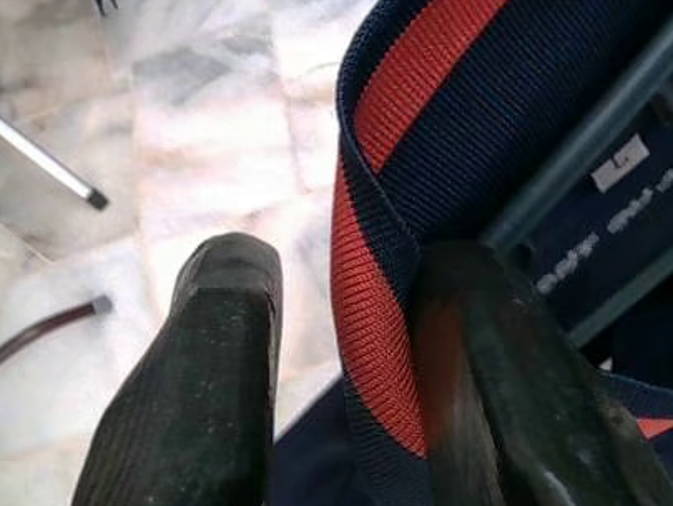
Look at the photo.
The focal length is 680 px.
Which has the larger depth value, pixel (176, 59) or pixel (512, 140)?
pixel (176, 59)
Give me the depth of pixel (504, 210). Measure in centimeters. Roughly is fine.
10
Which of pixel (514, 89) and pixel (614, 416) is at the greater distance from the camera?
pixel (514, 89)
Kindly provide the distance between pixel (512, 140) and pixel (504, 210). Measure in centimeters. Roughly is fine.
1
